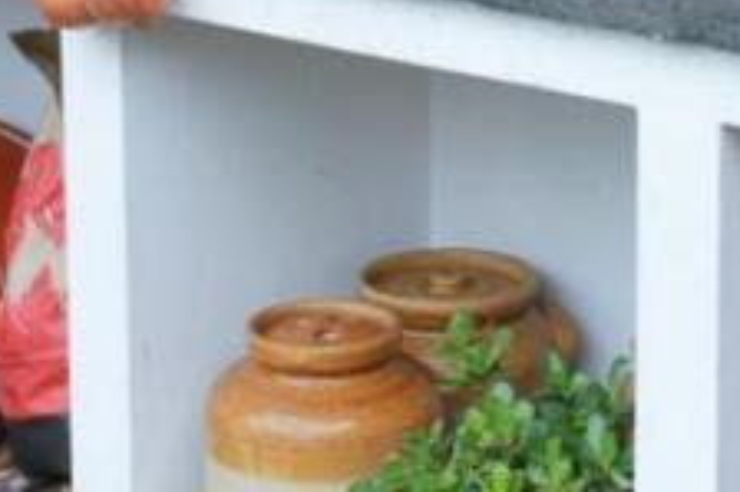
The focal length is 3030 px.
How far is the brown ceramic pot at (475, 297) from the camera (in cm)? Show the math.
Edges: (358, 290), (581, 331)
Actual size ≈ 27.5 cm
Apparent size = sqrt((581 - 358)^2 + (331 - 290)^2) = 227 px
Distance = focal length * actual size / apparent size = 3030 * 27.5 / 227 = 367.1 cm
